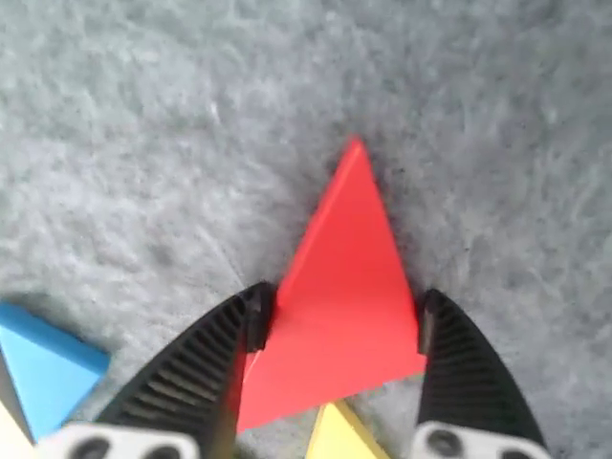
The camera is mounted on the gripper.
> Estimate the true distance between the spot at pixel 465,308 and the red triangle at 344,288. In centimeters, please.
Around 3.5 cm
> Tell me the distance from the camera to the red triangle at 344,288. In centimeters, please.
Around 11.3 cm
> Tell me the distance from the camera to the spot at pixel 163,185. In centimeters, please.
Around 10.7 cm
> Please estimate how far the spot at pixel 163,185 lies from the spot at pixel 72,106. In centimeters, please.
Around 2.7 cm
> Find the distance between the spot at pixel 72,194 and the spot at pixel 169,22. In centimeters, please.
Around 4.9 cm
> Which is closer to where the photo was taken from, the spot at pixel 465,308 or the spot at pixel 169,22?
The spot at pixel 169,22
> What distance is there between the spot at pixel 521,159 and the spot at pixel 292,273? In centimeters, please.
Around 6.2 cm
